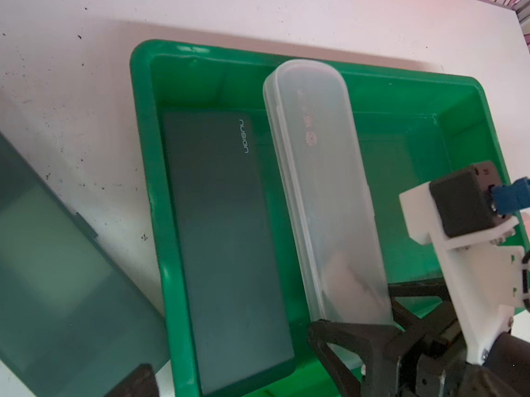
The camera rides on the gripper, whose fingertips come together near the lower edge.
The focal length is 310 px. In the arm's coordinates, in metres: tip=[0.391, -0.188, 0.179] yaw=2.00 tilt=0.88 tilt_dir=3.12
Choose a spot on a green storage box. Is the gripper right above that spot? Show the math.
Green storage box: pixel (425, 131)
Spot straight below the gripper: (213, 343)
Offset right in the picture ≈ 0.250 m
Offset up in the picture ≈ 0.222 m
Picture right, in the arm's axes = (cos(yaw), sin(yaw)) = (cos(2.00), sin(2.00)) = (-0.416, 0.909)
Picture up, in the arm's axes = (-sin(yaw), cos(yaw)) = (-0.909, -0.416)
Move = offset right * picture right + offset up * picture up = 0.250 * (-0.416, 0.909) + 0.222 * (-0.909, -0.416) = (-0.306, 0.135) m
Target = tip + move = (0.391, -0.188) + (-0.306, 0.135) = (0.085, -0.053) m
Distance to move = sqrt((-0.306)^2 + 0.135^2) = 0.334 m
Lined up (within 0.02 m)? 0.334 >= 0.02, so no
